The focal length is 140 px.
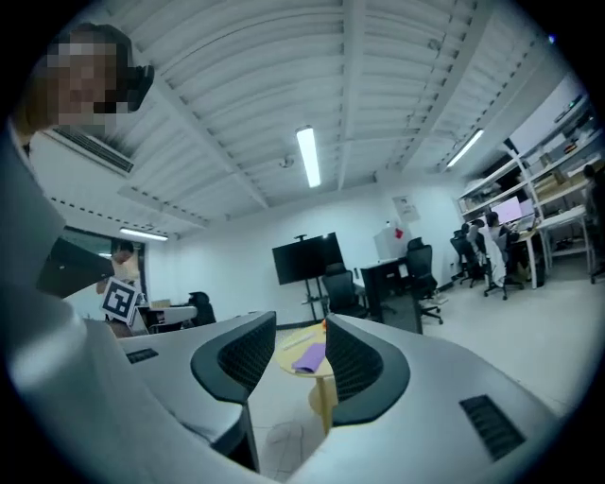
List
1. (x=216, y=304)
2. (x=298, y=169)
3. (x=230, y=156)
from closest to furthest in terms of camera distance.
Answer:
(x=230, y=156) < (x=298, y=169) < (x=216, y=304)

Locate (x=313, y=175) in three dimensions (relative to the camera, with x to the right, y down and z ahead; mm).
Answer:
(360, -1635, 2974)

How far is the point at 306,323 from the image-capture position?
4067 mm

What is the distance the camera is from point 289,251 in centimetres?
395.0

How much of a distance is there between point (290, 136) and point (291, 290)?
13.424 ft

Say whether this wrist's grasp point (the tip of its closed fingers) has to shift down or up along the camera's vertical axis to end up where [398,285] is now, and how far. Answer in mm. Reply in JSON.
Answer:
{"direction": "down", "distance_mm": 418}

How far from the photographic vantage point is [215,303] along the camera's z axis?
4.708 meters

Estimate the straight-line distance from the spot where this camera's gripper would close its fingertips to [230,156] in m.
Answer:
3.551

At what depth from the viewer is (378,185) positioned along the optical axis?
455.0 centimetres

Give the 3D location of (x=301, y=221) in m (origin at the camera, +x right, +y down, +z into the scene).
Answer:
(0.130, -0.916, 4.827)

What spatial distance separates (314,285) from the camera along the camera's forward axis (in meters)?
4.041

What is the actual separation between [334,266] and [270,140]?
314.5 centimetres

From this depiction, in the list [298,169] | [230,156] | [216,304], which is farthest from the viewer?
[216,304]

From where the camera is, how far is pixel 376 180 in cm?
457.2

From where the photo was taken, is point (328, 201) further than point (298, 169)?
Yes

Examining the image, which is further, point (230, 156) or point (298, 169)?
point (298, 169)

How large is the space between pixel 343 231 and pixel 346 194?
4.680 ft

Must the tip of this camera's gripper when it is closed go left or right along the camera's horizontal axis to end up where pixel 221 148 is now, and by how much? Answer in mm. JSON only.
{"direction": "left", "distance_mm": 1499}

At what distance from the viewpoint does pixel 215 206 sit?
14.635ft

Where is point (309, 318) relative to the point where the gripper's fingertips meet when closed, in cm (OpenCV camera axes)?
(38.4, 207.1, 398.5)

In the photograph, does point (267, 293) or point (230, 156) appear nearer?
point (230, 156)

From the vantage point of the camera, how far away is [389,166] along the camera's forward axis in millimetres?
4267

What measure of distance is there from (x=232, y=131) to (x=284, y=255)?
3.139 meters

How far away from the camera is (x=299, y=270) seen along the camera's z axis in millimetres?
3799

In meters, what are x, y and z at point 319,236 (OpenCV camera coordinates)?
(0.587, -0.312, 3.805)

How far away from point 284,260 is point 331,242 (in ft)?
4.532

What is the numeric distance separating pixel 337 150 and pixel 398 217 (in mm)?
2879
